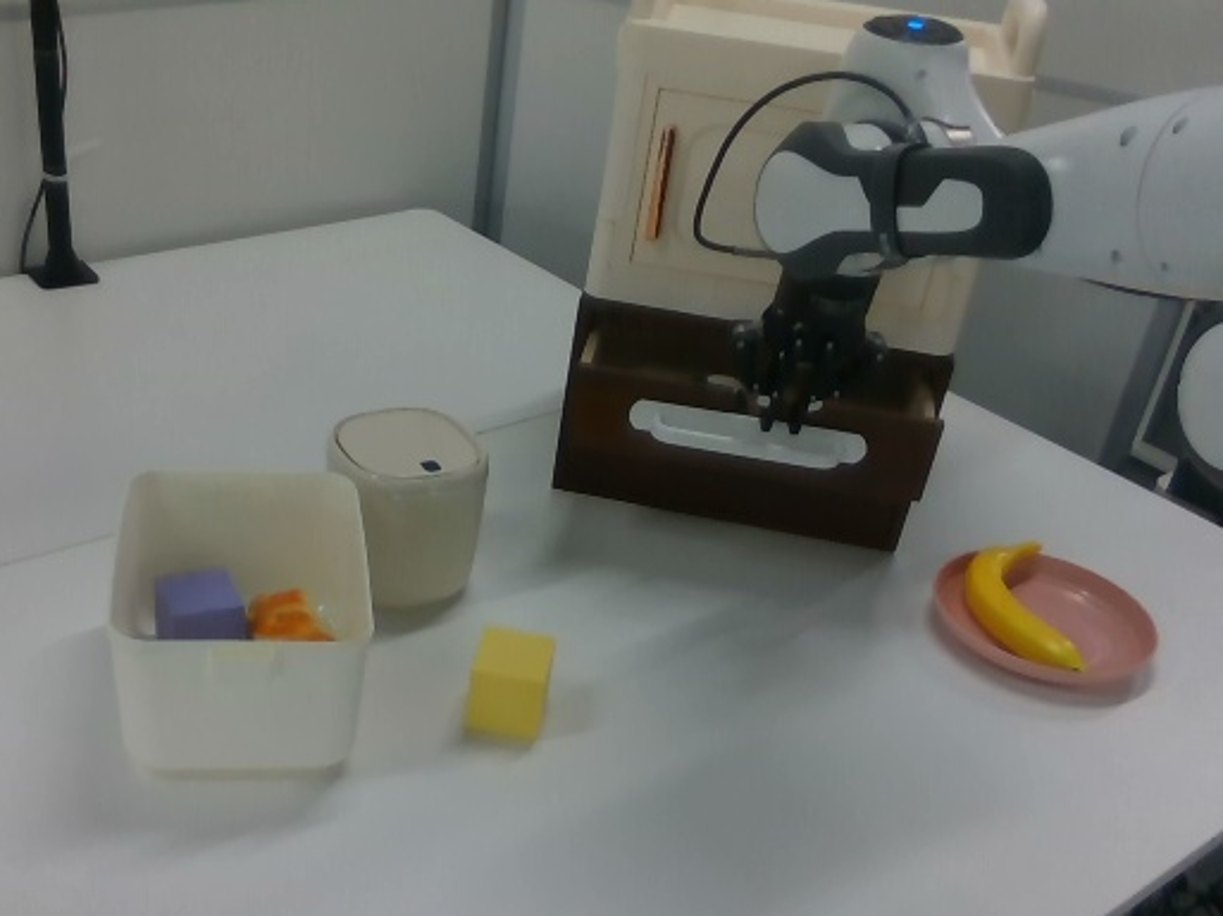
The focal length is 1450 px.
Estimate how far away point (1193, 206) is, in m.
0.71
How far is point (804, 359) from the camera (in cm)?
119.4
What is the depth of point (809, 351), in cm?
118.9
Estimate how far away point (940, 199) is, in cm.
83.9
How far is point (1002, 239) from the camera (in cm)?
81.1
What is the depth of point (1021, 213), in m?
0.80
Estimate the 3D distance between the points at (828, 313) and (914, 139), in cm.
19.9
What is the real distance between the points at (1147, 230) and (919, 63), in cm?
29.2
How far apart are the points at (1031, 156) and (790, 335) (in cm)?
39.0
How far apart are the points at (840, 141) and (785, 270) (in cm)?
21.9
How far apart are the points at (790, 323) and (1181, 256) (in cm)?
45.0
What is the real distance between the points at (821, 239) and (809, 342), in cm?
24.9
